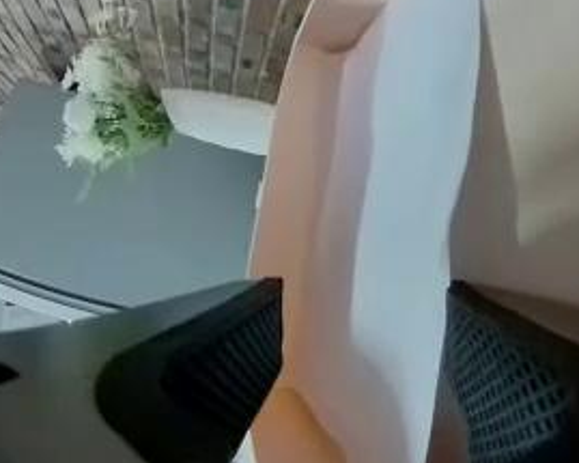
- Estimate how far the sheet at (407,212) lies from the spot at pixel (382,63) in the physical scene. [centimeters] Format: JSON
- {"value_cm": 10.6}
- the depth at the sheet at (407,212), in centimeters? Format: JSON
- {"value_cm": 15.0}
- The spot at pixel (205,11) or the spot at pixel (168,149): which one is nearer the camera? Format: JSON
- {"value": "spot at pixel (205,11)"}
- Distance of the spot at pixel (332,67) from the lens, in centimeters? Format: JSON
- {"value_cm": 22.7}
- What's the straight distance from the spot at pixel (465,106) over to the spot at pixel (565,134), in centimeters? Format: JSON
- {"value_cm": 5.2}
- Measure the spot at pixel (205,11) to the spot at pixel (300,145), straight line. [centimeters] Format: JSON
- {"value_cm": 46.4}
